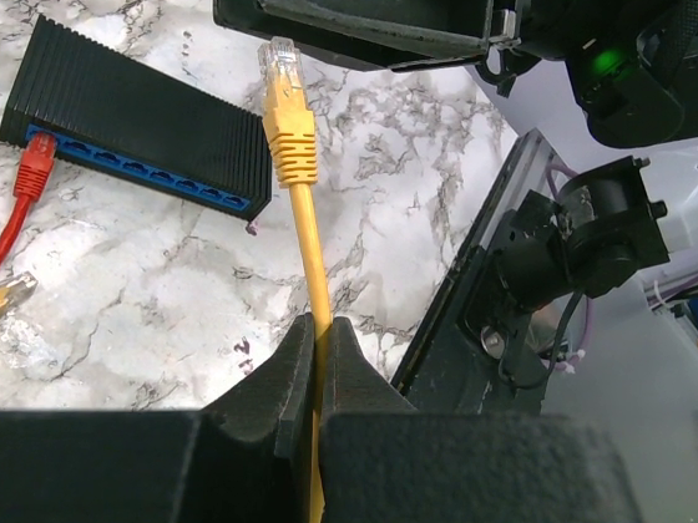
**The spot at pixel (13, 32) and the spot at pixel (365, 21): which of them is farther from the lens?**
spot at pixel (13, 32)

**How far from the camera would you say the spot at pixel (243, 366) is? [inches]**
10.7

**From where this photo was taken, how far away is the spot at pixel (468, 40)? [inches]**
6.4

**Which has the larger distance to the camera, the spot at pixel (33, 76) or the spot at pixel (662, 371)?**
spot at pixel (662, 371)

